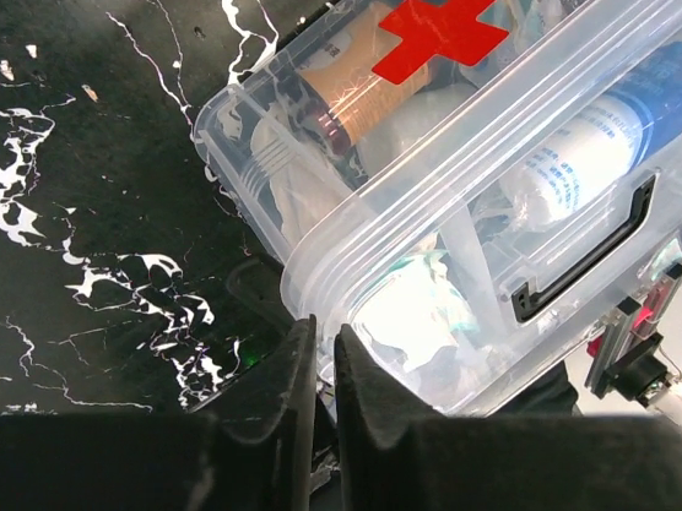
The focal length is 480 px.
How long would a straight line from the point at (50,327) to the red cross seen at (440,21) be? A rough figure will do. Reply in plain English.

The actual distance between the point at (50,327) and the red cross seen at (440,21) is close to 242 mm.

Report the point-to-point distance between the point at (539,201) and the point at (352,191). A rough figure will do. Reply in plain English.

The point at (352,191) lies at a distance from the point at (539,201) of about 69 mm.

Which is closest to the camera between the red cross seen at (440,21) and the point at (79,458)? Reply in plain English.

Of the red cross seen at (440,21) and the point at (79,458), nearest the camera position is the point at (79,458).

